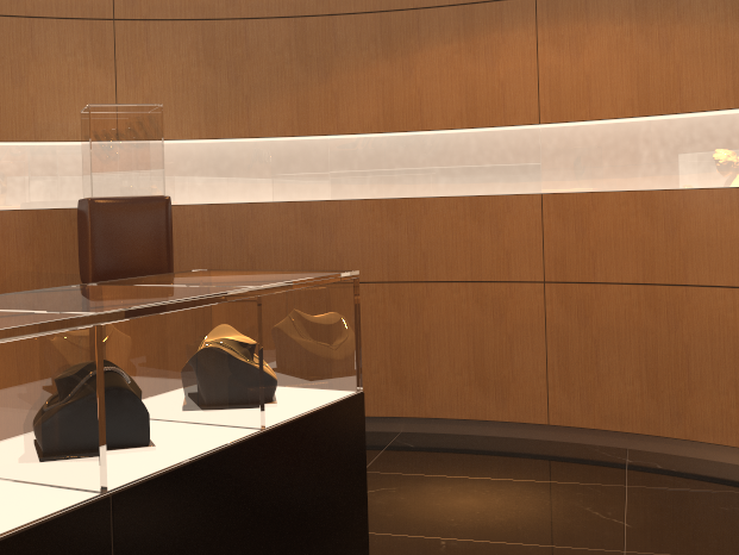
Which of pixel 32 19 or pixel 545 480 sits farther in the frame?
pixel 32 19

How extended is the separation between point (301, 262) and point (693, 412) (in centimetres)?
240

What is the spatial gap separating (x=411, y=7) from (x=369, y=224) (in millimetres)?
1348

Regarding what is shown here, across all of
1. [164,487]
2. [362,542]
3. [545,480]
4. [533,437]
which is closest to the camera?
[164,487]

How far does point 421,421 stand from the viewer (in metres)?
6.63

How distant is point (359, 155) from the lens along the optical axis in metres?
6.52

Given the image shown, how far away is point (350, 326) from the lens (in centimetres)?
323

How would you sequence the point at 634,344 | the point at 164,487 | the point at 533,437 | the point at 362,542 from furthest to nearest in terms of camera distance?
the point at 533,437, the point at 634,344, the point at 362,542, the point at 164,487

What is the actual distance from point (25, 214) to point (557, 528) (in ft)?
11.4

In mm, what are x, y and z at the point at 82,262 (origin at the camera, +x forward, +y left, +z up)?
(5636, 1557, 78)

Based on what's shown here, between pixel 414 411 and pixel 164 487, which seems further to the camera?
pixel 414 411

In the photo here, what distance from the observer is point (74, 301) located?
2.41 metres

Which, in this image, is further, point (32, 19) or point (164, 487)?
point (32, 19)

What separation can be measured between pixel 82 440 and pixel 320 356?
3.45 ft

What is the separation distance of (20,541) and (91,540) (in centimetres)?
20

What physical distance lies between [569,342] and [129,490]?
14.2 feet

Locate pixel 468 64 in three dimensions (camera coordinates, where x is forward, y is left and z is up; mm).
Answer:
(6326, -590, 1273)

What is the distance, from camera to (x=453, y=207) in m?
6.42

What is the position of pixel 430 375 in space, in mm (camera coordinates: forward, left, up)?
(6541, -363, -594)

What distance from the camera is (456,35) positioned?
6334mm

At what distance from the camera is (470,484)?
17.9 feet

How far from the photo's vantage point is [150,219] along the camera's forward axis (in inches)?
220

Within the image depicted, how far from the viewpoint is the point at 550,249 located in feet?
20.4
